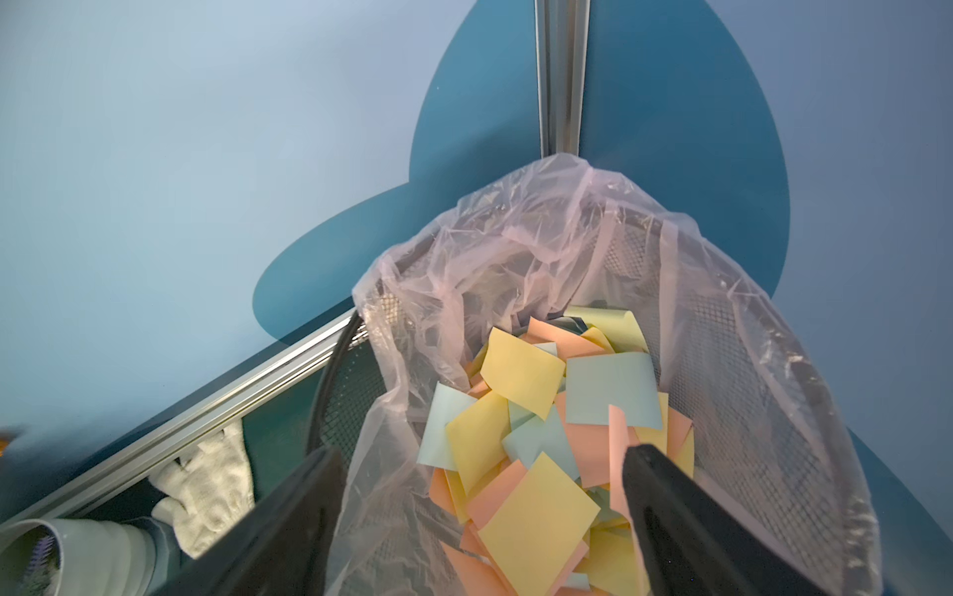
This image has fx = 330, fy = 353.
What's the distance from the claw tips to the pale yellow sticky note @ (531, 537)? Give it in m. Answer: Approx. 0.173 metres
